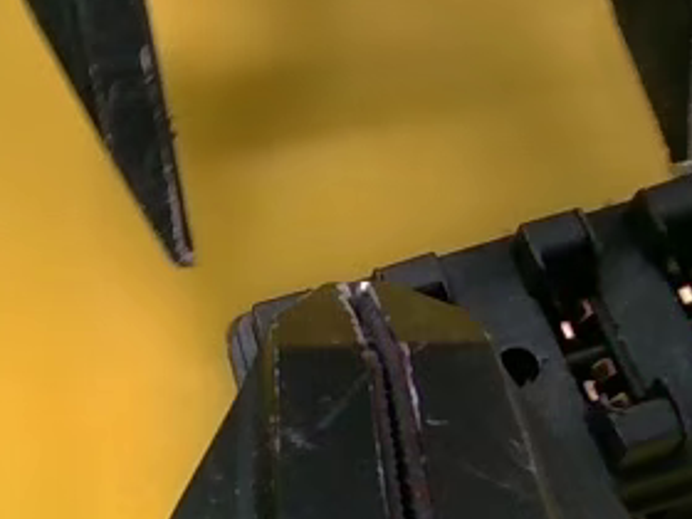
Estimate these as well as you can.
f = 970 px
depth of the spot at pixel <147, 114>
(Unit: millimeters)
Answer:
Approx. 124 millimeters
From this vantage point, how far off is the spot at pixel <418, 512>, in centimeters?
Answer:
Approx. 6.4 centimeters
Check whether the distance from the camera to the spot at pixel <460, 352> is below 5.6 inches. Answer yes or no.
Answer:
Yes
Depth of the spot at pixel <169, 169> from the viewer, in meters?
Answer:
Approx. 0.125 meters
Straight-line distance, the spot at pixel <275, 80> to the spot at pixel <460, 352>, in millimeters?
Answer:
Approx. 94 millimeters
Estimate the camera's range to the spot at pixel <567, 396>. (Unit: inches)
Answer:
Approx. 4.8 inches
